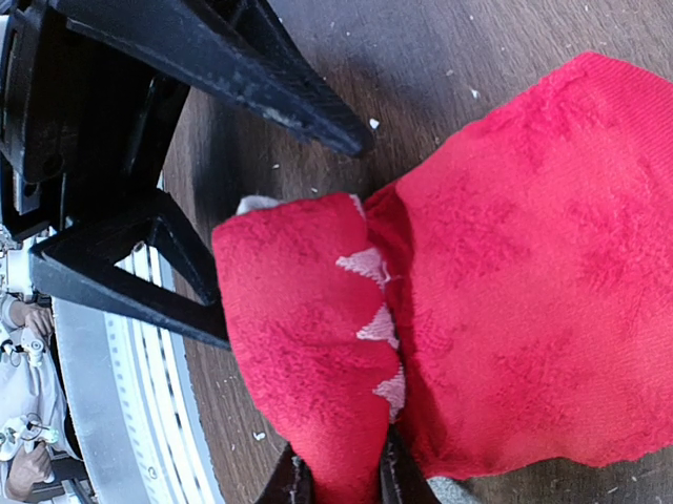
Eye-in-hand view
**whats closer to the camera the spot at pixel (x=66, y=381) or the spot at pixel (x=491, y=158)**
spot at pixel (x=491, y=158)

**How far away does the spot at pixel (x=498, y=149) sit from the point where this was shot in cm? Number only.**
6.8

**Figure out whether the spot at pixel (x=559, y=455) or the spot at pixel (x=88, y=191) is nearer the camera.**
spot at pixel (x=559, y=455)

**I need to know if the spot at pixel (x=326, y=484) is closer than 3.1 centimetres to the camera.**
no

**Give me the range from the camera to the spot at pixel (x=507, y=120). Give it in cm. Number only.**
6.7

**Roughly how far is the spot at pixel (x=507, y=120) from the spot at pixel (x=498, y=149) in the actual scene in cm? Number only.**
0.7

